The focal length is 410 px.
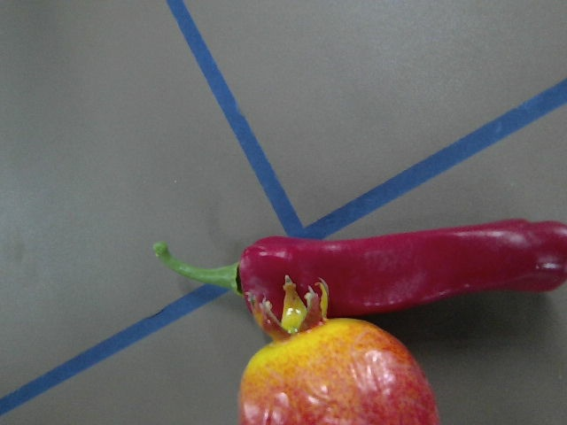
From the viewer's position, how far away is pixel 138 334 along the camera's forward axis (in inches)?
9.45

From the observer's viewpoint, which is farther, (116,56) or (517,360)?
(116,56)

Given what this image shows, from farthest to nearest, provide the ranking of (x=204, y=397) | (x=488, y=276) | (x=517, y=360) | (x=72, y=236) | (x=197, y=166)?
(x=72, y=236), (x=197, y=166), (x=204, y=397), (x=517, y=360), (x=488, y=276)

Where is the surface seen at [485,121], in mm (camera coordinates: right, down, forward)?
(96, -43, 194)

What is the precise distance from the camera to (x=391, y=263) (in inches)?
6.44

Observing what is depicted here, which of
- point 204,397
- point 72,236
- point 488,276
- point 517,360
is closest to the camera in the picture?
point 488,276

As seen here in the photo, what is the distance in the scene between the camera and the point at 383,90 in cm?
21.2

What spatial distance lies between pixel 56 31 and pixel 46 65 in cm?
2.6

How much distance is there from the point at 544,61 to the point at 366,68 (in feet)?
0.270

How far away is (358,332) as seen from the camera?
0.157m

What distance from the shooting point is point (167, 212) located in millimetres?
245

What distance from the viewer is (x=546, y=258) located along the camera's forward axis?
14.6cm

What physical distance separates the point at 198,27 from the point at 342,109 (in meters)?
0.111

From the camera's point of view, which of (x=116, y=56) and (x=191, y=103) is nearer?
(x=191, y=103)

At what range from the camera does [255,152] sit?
0.231 metres

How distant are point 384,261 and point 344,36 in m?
0.130

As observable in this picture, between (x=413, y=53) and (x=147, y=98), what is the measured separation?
162 mm

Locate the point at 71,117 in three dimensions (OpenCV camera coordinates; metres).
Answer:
(-0.145, -0.064, 0.279)

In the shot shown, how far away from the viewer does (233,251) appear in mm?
227

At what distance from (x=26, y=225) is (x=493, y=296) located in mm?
290

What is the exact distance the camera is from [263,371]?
5.91 inches

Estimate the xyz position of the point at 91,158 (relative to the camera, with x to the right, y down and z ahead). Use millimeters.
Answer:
(-126, -34, 269)

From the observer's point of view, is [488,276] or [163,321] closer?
[488,276]
